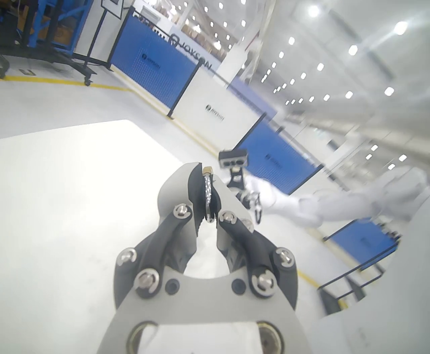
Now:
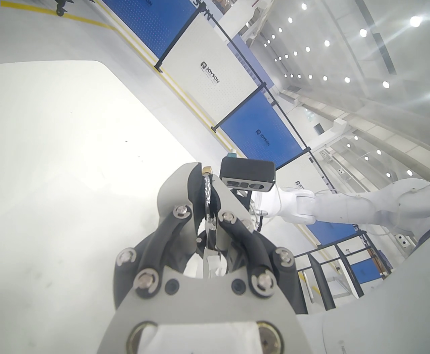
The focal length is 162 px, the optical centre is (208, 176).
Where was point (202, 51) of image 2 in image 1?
[206, 96]
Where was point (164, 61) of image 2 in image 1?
[174, 110]
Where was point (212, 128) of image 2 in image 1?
hidden
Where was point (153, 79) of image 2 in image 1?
[167, 126]
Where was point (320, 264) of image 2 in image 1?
[361, 287]
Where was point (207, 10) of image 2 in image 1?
[206, 63]
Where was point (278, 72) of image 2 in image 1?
[279, 101]
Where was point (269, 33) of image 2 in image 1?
[265, 69]
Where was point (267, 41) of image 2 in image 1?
[264, 77]
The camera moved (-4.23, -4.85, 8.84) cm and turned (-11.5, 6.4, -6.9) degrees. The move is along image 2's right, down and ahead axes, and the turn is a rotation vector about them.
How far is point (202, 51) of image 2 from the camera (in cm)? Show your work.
Match in image 1: (206, 96)
Lens distortion: too large to triangulate
Depth by eye ≈ 248.5 cm
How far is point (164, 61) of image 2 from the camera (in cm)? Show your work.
Match in image 1: (174, 110)
Lens distortion: too large to triangulate
Depth by eye ≈ 265.6 cm
